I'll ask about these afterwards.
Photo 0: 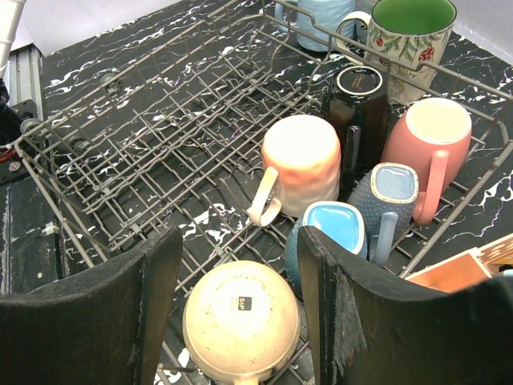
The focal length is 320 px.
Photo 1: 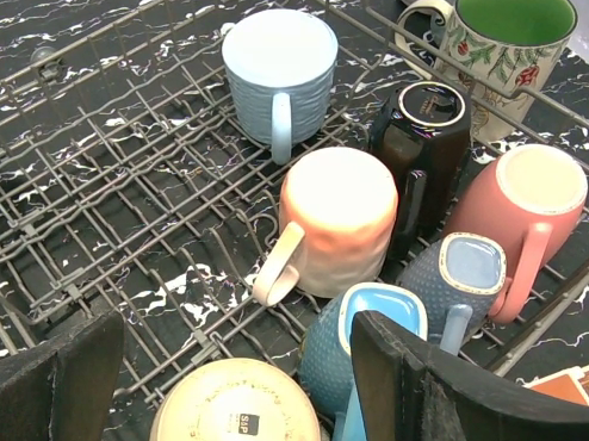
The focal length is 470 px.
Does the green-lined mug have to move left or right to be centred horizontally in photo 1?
Left.
